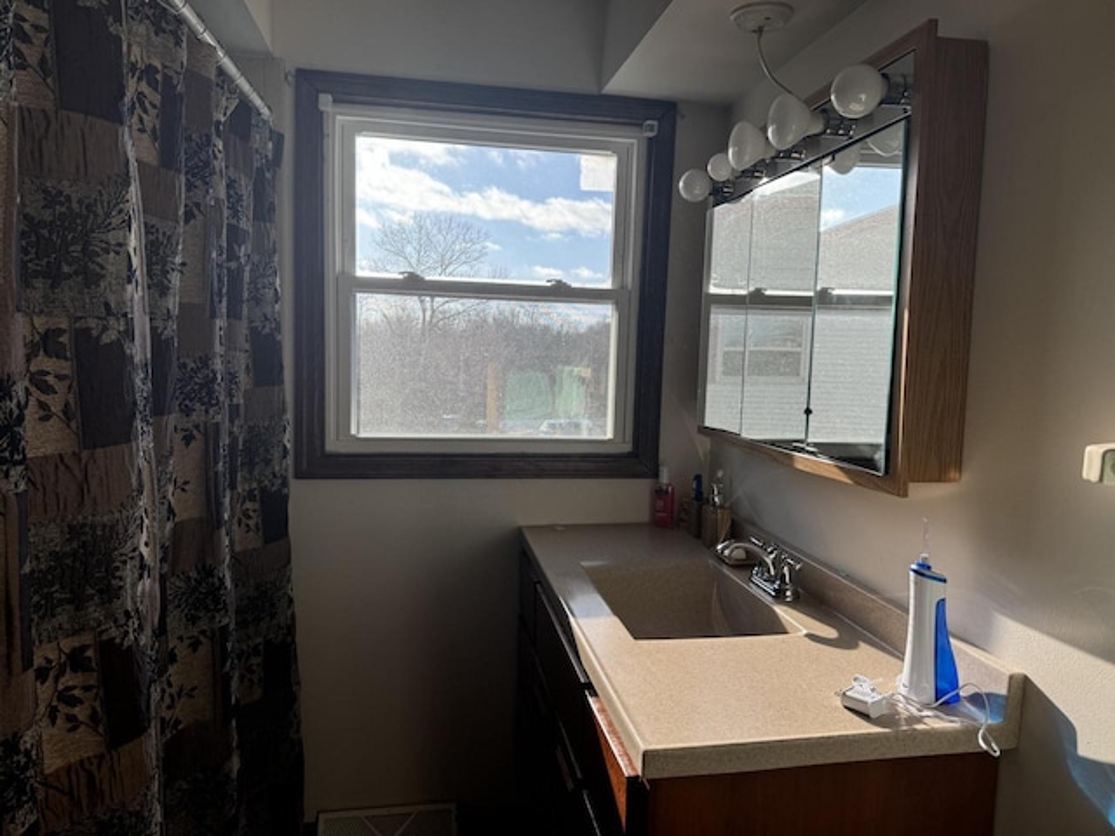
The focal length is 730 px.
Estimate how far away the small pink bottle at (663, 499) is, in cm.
220.1
